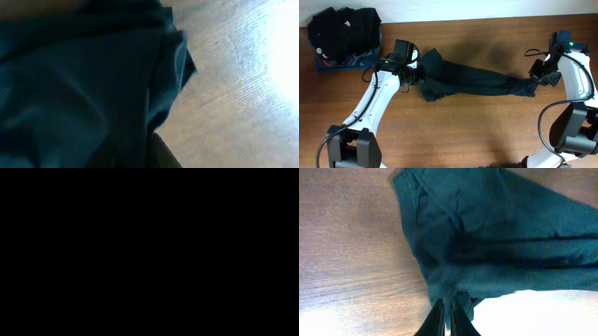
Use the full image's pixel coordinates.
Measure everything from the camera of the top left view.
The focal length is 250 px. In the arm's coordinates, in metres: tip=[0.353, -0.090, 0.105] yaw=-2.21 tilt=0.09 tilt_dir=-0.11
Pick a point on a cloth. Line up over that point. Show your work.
Cloth: at (41, 100)
Spot straight below the gripper: (139, 47)
Error right in the picture ≈ -0.080 m
Error up in the picture ≈ -0.045 m
Picture right, in the arm's axes = (cos(yaw), sin(yaw)) = (cos(-2.21), sin(-2.21)) = (-0.597, -0.803)
Picture up, in the arm's axes = (-sin(yaw), cos(yaw)) = (0.803, -0.597)
Move = error right × picture right + error up × picture up = -0.080 × (-0.597, -0.803) + (-0.045) × (0.803, -0.597) = (0.012, 0.091) m
Target = tip + move = (0.353, -0.090) + (0.012, 0.091) = (0.365, 0.001) m
Distance to move = √(0.012² + 0.091²) = 0.092 m
Lined up already (within 0.02 m)? 0.092 ≥ 0.02, so no
